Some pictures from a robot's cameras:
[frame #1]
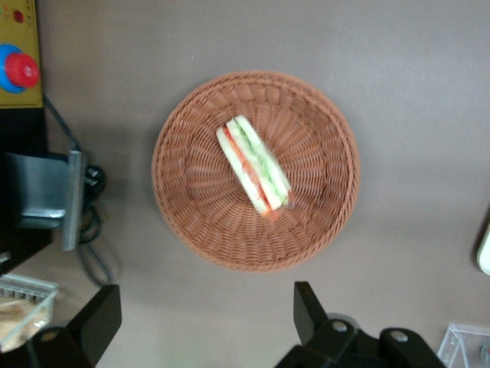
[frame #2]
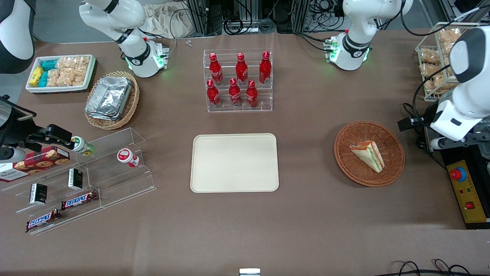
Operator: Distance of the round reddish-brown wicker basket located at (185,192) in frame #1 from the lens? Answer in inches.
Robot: The z-distance from the camera to the round reddish-brown wicker basket located at (185,192) in frame #1 is 18.5 inches.
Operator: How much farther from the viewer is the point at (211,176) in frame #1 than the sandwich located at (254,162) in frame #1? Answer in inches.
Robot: The distance from the camera to the point at (211,176) in frame #1 exceeds that to the sandwich located at (254,162) in frame #1 by 3.5 inches.
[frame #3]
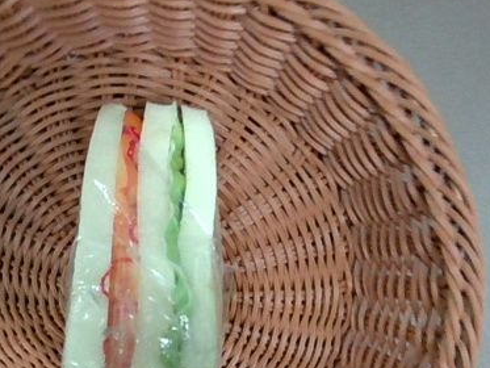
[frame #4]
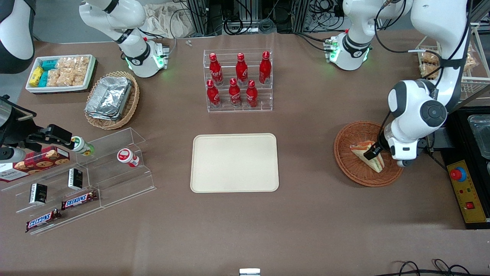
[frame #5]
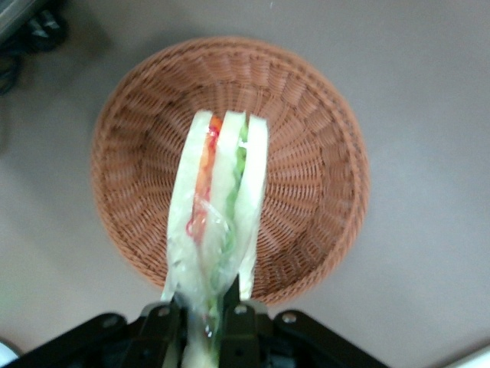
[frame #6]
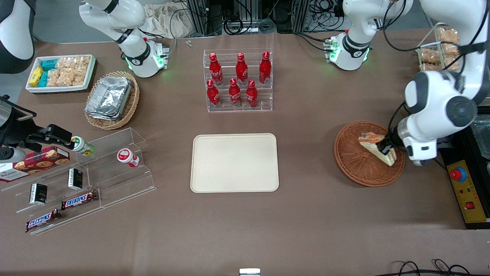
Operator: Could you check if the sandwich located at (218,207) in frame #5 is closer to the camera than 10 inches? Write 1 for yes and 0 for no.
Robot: 1
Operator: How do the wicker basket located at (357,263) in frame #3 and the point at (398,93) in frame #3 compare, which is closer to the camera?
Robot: In the depth comparison of the wicker basket located at (357,263) in frame #3 and the point at (398,93) in frame #3, the closer one is the point at (398,93) in frame #3.
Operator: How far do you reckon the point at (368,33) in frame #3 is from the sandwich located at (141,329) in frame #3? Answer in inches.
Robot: The segment joining the point at (368,33) in frame #3 and the sandwich located at (141,329) in frame #3 has a length of 5.1 inches.
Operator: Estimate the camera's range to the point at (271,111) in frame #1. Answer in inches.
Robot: The camera's distance to the point at (271,111) in frame #1 comes out to 17.0 inches.
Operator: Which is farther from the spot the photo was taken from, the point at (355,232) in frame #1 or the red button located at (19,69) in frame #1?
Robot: Seen from the camera, of the point at (355,232) in frame #1 and the red button located at (19,69) in frame #1 the further one is the point at (355,232) in frame #1.
